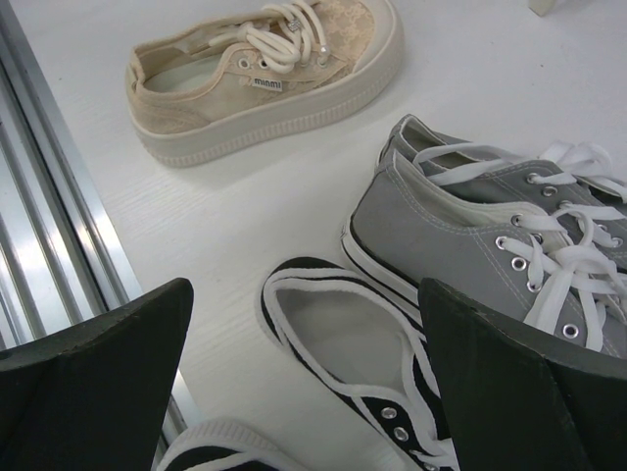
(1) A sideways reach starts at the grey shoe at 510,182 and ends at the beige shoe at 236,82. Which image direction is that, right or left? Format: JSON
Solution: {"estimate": "left"}
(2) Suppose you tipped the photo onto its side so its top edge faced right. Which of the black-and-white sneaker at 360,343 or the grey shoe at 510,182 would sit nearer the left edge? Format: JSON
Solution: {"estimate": "the black-and-white sneaker"}
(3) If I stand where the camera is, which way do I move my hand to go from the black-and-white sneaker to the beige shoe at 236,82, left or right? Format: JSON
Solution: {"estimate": "left"}
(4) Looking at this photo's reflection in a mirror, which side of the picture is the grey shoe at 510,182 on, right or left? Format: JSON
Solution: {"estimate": "left"}
